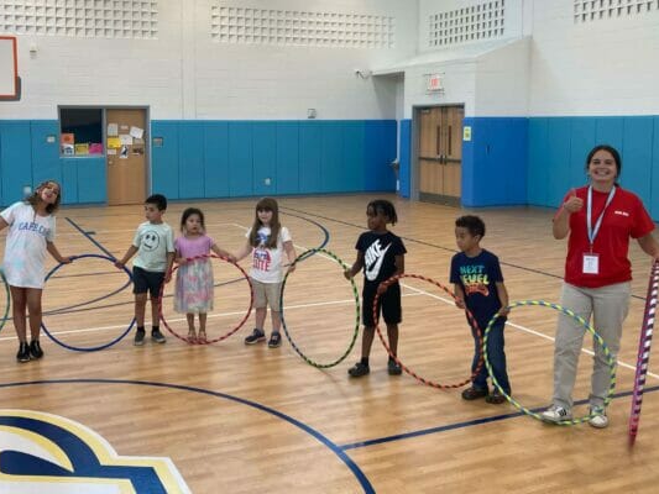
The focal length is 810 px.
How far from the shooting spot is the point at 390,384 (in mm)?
7115

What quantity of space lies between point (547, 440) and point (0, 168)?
741 inches

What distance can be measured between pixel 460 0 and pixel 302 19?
187 inches

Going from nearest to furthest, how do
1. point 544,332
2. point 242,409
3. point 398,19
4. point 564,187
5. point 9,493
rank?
1. point 9,493
2. point 242,409
3. point 544,332
4. point 564,187
5. point 398,19

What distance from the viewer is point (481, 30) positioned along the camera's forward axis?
23.3 m

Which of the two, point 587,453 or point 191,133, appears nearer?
point 587,453

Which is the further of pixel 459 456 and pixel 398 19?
pixel 398 19

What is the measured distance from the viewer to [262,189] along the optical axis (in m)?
24.7

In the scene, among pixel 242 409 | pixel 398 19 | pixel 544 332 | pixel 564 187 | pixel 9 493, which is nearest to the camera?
pixel 9 493

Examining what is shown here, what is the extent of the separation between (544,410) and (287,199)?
61.0ft

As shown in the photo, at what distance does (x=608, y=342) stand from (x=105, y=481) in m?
3.61

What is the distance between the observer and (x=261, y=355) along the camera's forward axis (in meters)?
8.02

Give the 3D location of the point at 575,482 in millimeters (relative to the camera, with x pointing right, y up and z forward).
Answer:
(1541, -1476, 5105)

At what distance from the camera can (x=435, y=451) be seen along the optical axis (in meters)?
5.62

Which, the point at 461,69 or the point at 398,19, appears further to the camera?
the point at 398,19

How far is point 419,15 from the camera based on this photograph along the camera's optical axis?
26.2 meters

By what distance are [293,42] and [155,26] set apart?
4.27 meters

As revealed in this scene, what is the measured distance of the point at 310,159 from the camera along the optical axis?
2528 centimetres

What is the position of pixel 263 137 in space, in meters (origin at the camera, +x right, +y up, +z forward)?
(-1.97, 3.29, 24.42)

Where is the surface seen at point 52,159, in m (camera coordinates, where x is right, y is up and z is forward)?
(-7.47, 2.35, 21.85)

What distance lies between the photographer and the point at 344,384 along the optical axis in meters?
7.13

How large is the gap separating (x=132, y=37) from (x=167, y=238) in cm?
1564

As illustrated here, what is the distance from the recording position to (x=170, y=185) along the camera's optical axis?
23393mm
